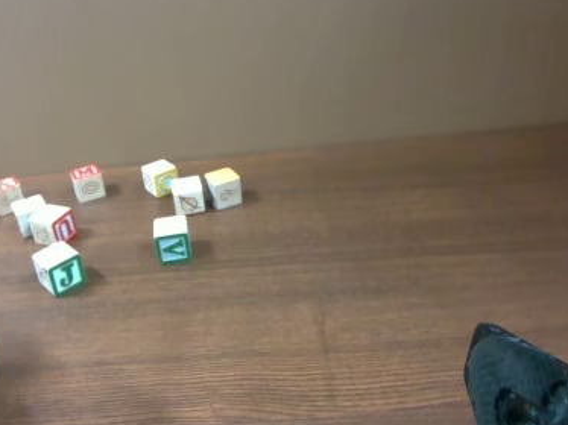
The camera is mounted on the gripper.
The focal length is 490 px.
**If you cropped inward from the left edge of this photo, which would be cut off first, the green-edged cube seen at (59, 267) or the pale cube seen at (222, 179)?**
the green-edged cube

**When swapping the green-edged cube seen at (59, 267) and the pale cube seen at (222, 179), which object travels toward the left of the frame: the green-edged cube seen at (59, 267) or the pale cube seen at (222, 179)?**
the pale cube

